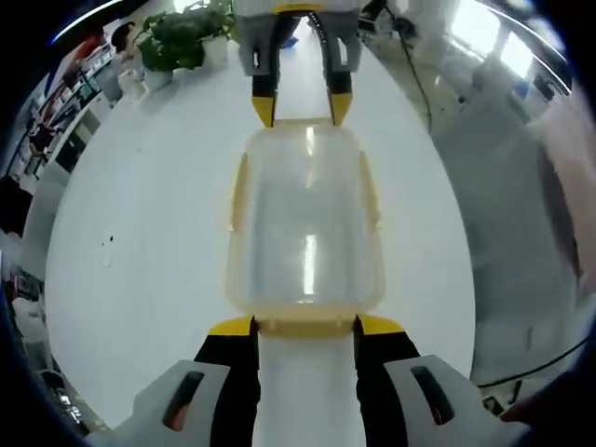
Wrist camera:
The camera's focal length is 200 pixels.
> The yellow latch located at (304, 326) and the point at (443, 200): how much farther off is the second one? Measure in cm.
13.4 cm
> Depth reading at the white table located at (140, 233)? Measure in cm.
23.0 cm
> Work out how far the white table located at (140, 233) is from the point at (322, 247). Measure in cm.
27.7 cm
